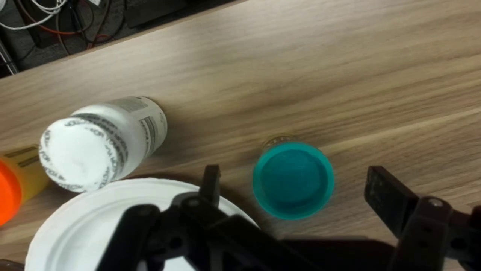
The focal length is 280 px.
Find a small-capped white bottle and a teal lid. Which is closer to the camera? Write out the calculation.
Small-capped white bottle: at (97, 143), depth ≈ 13.6 cm
Teal lid: at (293, 180), depth ≈ 17.4 cm
Comparison: 13.6 < 17.4
Answer: small-capped white bottle
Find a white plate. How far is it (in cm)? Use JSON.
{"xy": [72, 236], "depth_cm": 22.9}
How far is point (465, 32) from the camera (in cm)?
20.0
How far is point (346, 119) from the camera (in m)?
0.216
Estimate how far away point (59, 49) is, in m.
1.262
